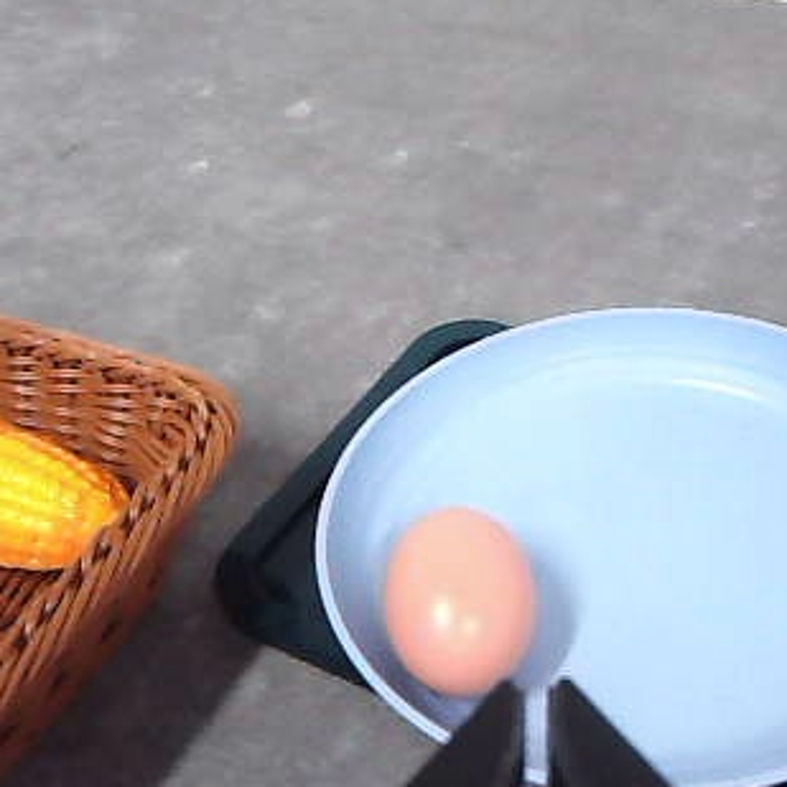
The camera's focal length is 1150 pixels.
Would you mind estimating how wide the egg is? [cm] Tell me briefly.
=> The real width of the egg is roughly 4.2 centimetres.
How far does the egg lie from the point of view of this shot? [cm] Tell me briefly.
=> The distance from the camera to the egg is 31.1 centimetres.
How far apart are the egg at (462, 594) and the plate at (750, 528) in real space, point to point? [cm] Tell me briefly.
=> distance from the egg at (462, 594) to the plate at (750, 528) is roughly 10.7 centimetres
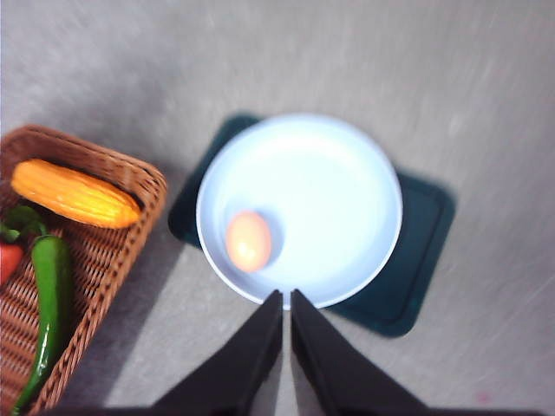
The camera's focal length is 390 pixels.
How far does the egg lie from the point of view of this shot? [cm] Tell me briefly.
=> The distance from the camera to the egg is 36.0 centimetres.
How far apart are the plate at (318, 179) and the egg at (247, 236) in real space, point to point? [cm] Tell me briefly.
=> distance from the plate at (318, 179) to the egg at (247, 236) is roughly 10.4 centimetres
